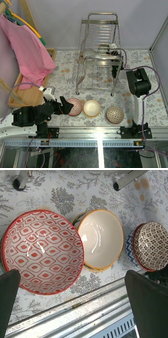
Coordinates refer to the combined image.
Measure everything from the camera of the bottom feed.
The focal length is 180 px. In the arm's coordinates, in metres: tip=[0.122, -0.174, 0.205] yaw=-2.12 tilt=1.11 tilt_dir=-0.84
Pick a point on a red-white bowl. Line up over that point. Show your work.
Red-white bowl: pixel (44, 252)
Where the gripper would land: (29, 276)
Error right in the image ≈ 0.025 m
Error up in the image ≈ 0.041 m
Image right, in the arm's axes = (cos(yaw), sin(yaw)) = (cos(-2.12), sin(-2.12)) = (-0.522, -0.853)
Image up, in the arm's axes = (-sin(yaw), cos(yaw)) = (0.853, -0.522)
Move = error right * image right + error up * image up = 0.025 * (-0.522, -0.853) + 0.041 * (0.853, -0.522) = (0.022, -0.043) m
Target = tip + move = (0.122, -0.174) + (0.022, -0.043) = (0.144, -0.217) m
Distance to move = sqrt(0.022^2 + (-0.043)^2) = 0.048 m
Lined up to begin with (within 0.02 m)? 0.048 >= 0.02, so no
